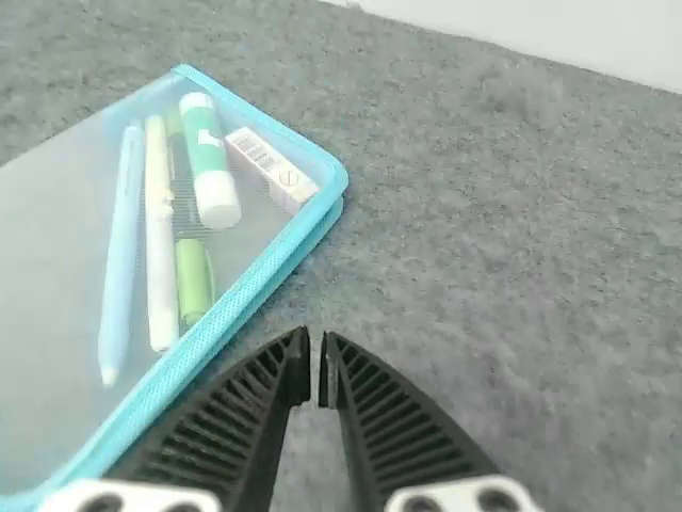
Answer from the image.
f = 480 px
Q1. Range to the spot at pixel x=666, y=229?
A1. That's 29.4 centimetres.

Q2. Would the spot at pixel x=413, y=400 be more than 24 centimetres from the camera in this shot?
A2. no

Q3. Say which is more distant from the camera: the spot at pixel x=465, y=146 or the spot at pixel x=161, y=304.
A3. The spot at pixel x=465, y=146 sits farther back.

